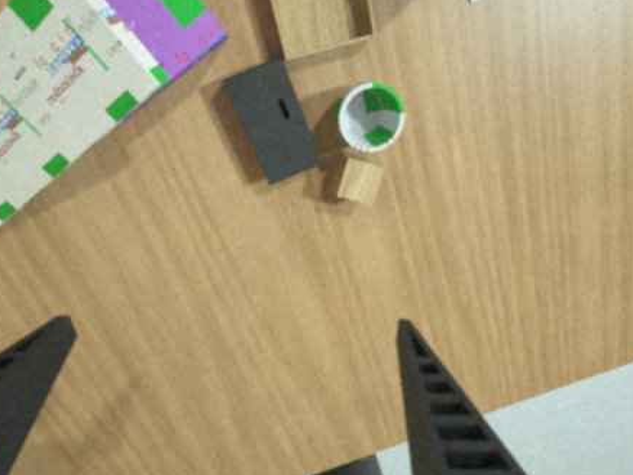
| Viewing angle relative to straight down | 23° |
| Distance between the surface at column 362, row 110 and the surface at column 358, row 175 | 5.3 cm |
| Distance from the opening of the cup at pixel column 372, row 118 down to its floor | 3.6 cm |
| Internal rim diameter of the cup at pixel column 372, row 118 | 4.2 cm |
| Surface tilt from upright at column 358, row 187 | 90° |
